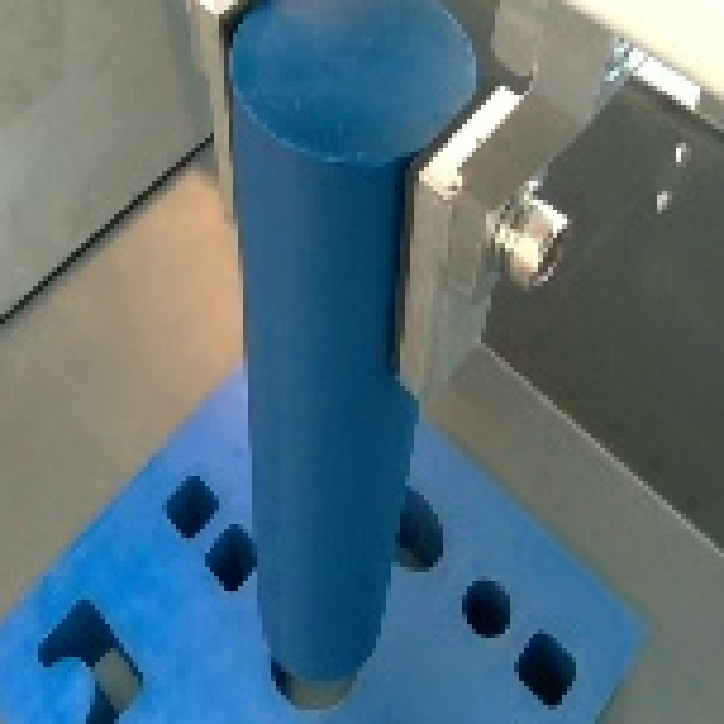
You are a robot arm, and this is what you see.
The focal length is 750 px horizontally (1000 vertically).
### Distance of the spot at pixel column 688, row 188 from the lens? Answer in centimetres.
36 cm

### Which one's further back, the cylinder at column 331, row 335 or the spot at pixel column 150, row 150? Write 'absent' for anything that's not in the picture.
the spot at pixel column 150, row 150

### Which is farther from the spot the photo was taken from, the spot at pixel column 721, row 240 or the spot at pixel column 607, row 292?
the spot at pixel column 607, row 292

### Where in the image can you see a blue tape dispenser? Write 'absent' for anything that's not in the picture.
absent

